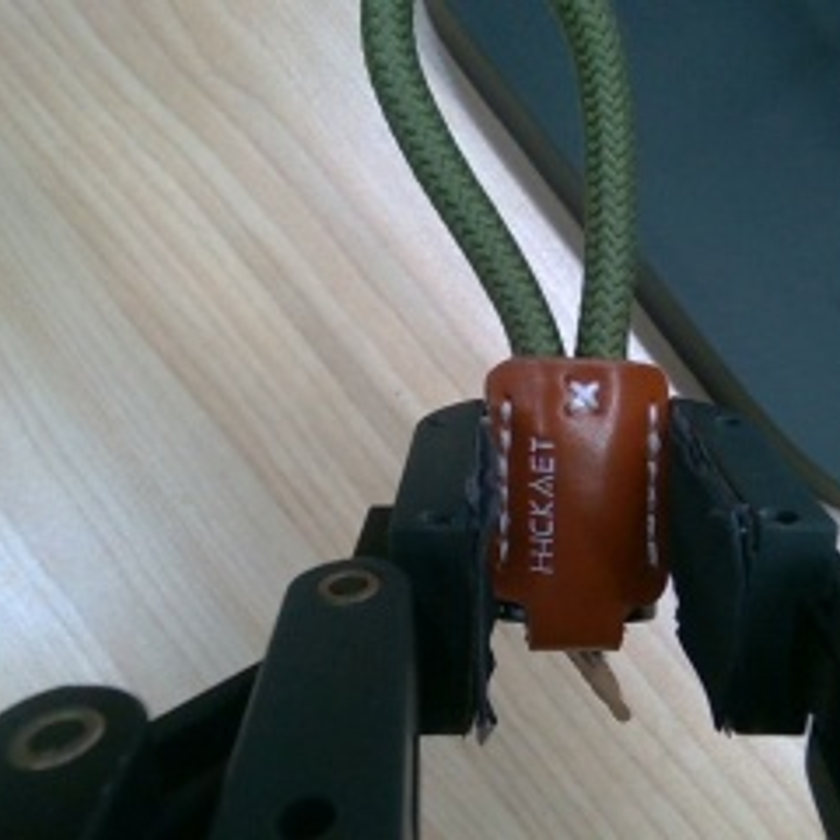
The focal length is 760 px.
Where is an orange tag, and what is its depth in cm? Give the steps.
Location: (579, 411)
Edge pixels: (577, 358), (577, 649)
Apparent span = 649 - 358 = 291 px
Physical span ~ 3.2 cm
Distance from the camera = focal length * physical span / apparent span = 760 * 3.2 / 291 = 8.4 cm
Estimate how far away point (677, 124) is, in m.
0.241
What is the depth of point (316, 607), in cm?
6.6
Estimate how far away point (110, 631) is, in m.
0.224
